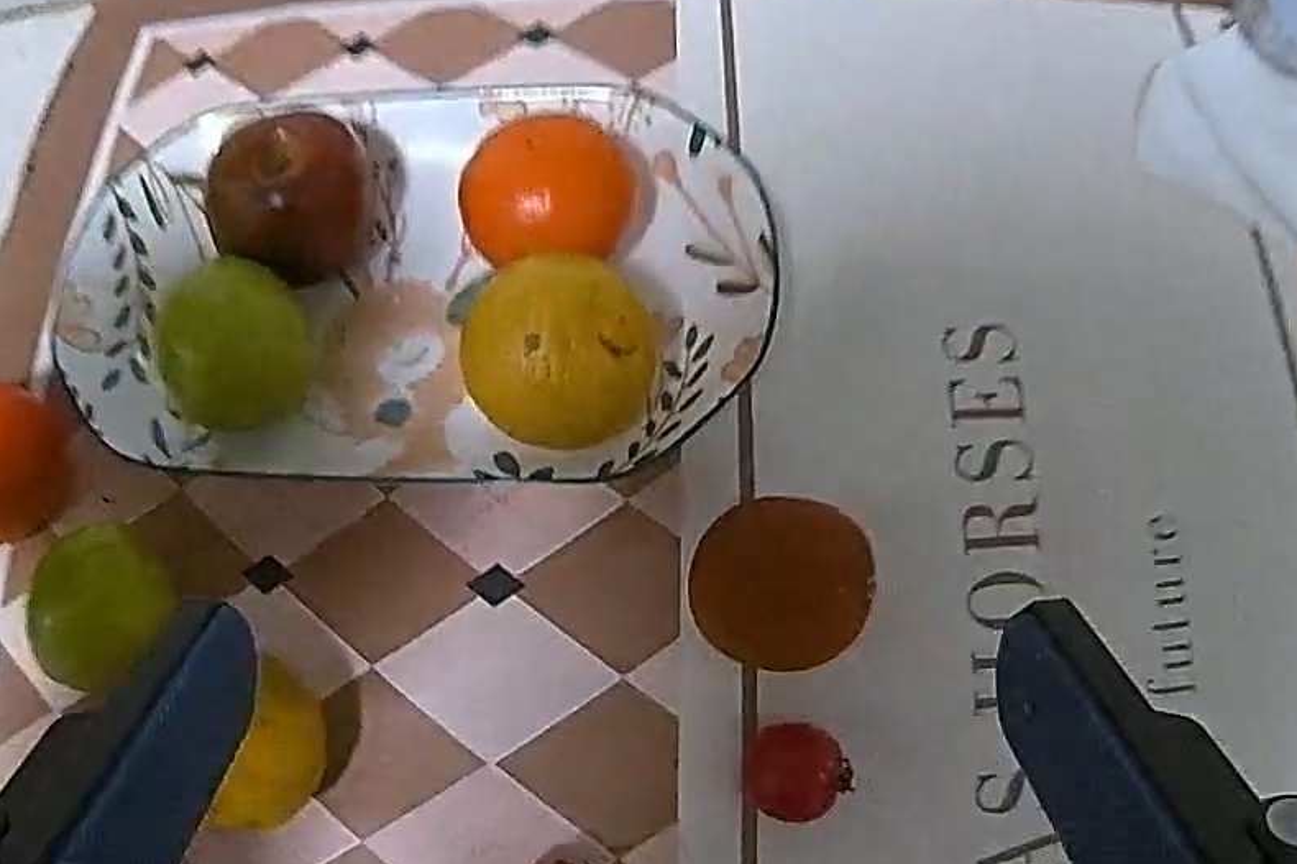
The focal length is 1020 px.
Facing the same way as the lens, would the leaf-patterned ceramic plate at (386,411) be off to your right or left?
(A) left (B) right
(A)
If the yellow fruit at (560,337) were laid flat and centered on top of the leaf-patterned ceramic plate at (386,411), would it overhang the edges?
(A) yes (B) no
(B)
